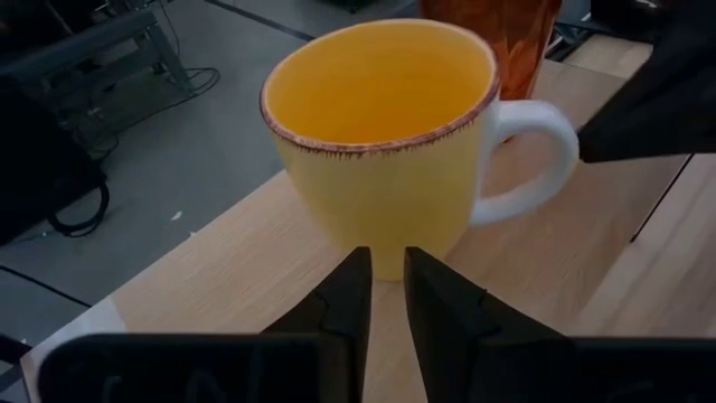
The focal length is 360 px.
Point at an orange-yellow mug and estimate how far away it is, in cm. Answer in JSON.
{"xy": [388, 118], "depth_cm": 16.5}
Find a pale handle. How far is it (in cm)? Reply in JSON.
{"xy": [526, 116], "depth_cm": 12.1}
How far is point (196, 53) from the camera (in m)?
2.828
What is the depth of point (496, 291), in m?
0.175
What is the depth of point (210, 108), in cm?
228.3
